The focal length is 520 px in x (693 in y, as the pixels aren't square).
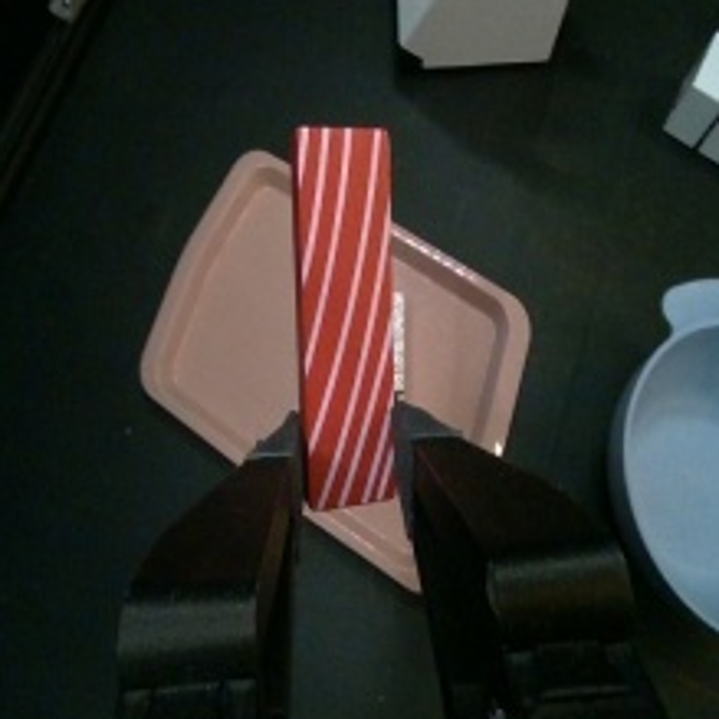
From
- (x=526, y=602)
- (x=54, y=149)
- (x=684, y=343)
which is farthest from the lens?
(x=54, y=149)

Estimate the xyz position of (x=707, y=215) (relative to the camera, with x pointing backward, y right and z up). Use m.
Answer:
(-0.345, 0.228, 0.071)

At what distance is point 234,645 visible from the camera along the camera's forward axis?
6.9 cm

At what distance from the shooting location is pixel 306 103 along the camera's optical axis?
37.8 centimetres

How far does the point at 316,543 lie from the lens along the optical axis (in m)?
0.305

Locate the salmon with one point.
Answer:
[346,310]

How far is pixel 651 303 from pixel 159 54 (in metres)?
0.380

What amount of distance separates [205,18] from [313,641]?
35.6cm

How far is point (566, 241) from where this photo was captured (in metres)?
0.341

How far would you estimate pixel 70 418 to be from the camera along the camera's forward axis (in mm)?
325

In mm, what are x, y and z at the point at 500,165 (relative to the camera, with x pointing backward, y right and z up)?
(-356, 97, 100)

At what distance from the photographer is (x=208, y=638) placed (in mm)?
69

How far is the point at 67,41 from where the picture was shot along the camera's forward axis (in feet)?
1.266

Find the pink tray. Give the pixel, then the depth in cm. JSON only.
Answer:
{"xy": [218, 323], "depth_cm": 33.3}

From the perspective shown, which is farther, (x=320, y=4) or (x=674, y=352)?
(x=320, y=4)

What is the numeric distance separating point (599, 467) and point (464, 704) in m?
0.238

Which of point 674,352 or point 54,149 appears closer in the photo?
point 674,352

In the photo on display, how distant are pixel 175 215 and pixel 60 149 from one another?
0.344 ft

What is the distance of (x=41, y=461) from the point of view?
32.0 centimetres
